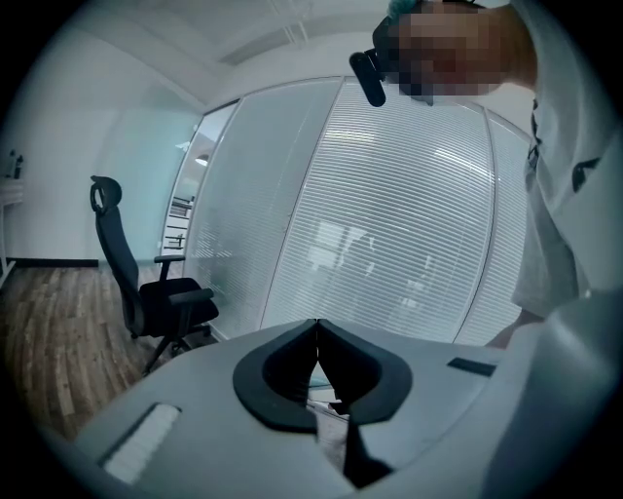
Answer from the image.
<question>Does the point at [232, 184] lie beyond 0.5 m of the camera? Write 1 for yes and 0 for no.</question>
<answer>1</answer>
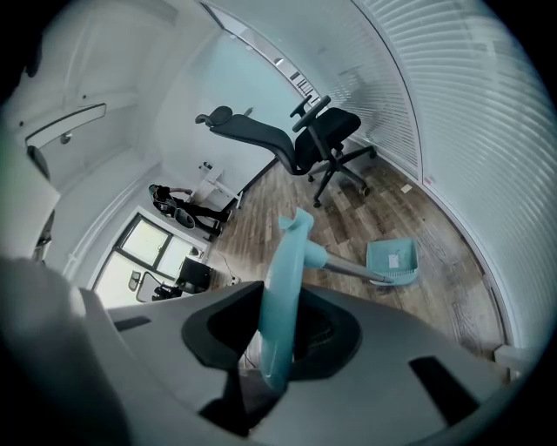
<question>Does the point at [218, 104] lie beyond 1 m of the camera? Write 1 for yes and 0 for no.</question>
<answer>1</answer>
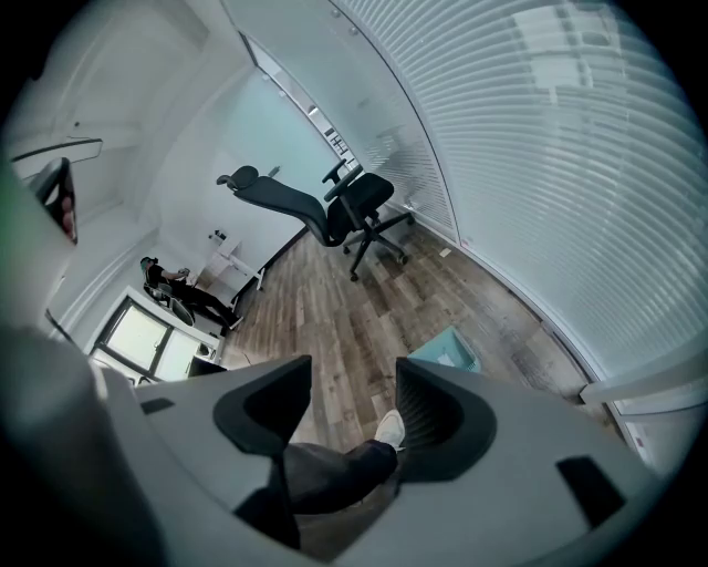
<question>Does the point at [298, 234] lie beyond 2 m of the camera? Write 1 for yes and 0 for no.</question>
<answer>1</answer>
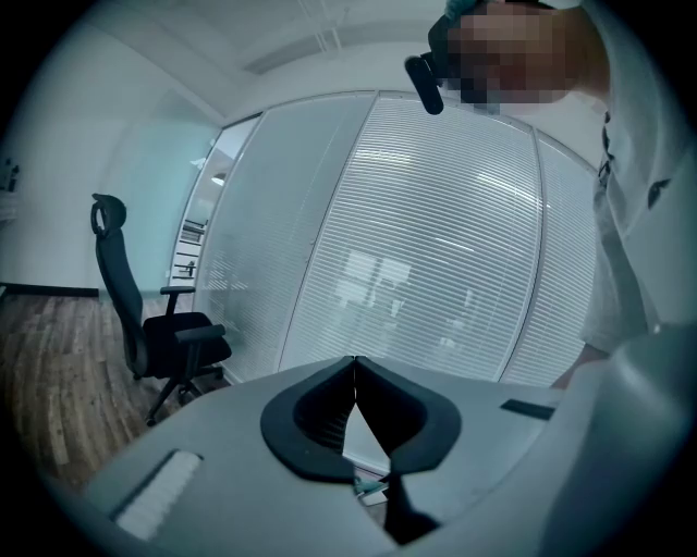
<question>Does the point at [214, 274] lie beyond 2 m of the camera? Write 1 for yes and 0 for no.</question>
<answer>0</answer>
